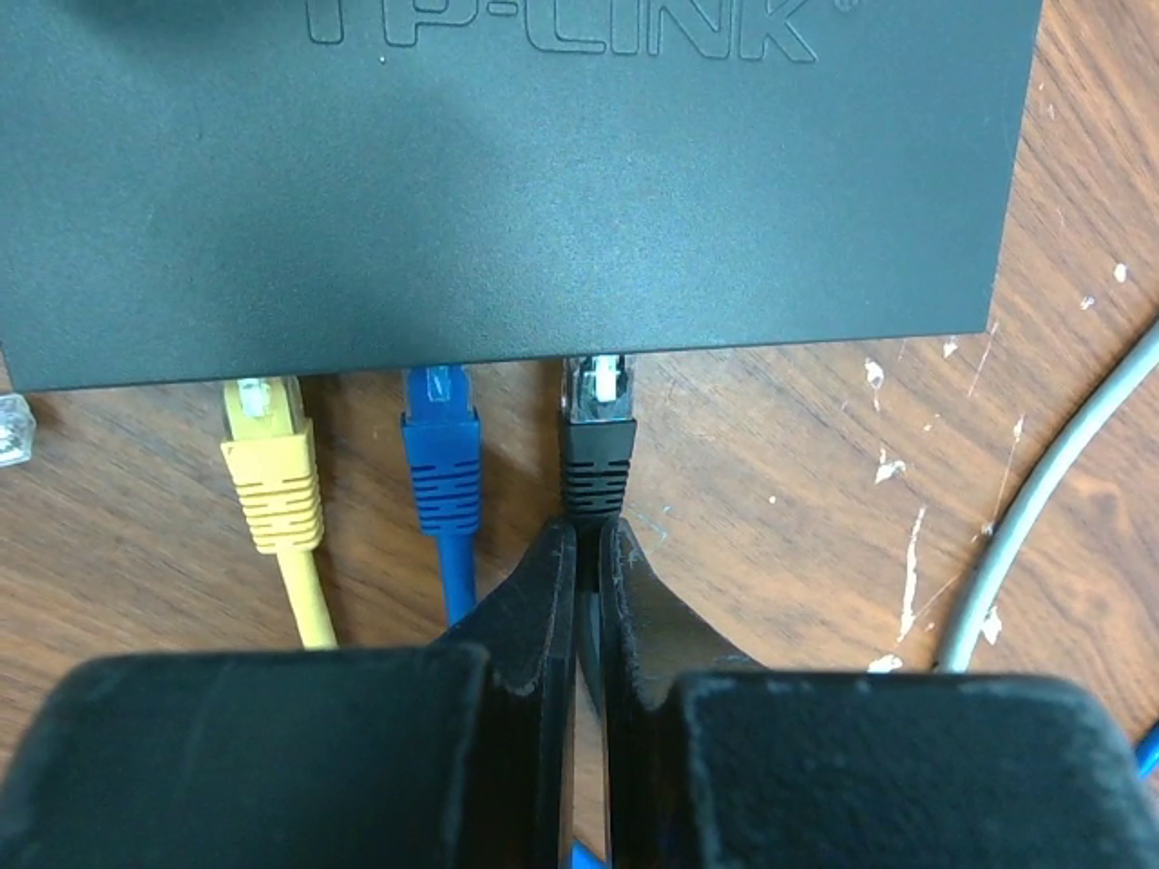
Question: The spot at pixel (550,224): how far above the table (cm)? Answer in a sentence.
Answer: Its height is 2.6 centimetres.

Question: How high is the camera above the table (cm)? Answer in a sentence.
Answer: The camera is at 13.5 centimetres.

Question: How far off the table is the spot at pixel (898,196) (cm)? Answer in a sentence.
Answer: It's 2.6 centimetres up.

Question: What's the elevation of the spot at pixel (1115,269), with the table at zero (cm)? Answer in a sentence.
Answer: Its height is 0.0 centimetres.

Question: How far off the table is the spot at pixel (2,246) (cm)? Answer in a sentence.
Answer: Its height is 2.6 centimetres.

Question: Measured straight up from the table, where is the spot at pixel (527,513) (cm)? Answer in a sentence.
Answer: It's 0.0 centimetres up.

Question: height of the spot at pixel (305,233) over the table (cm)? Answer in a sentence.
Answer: It's 2.7 centimetres up.

